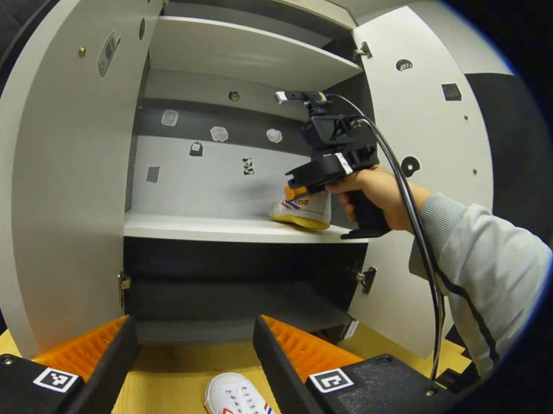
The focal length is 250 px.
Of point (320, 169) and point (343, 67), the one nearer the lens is point (320, 169).
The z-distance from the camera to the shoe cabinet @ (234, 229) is thirty-eight centimetres.
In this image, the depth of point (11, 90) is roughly four centimetres.
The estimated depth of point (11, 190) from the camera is five centimetres.
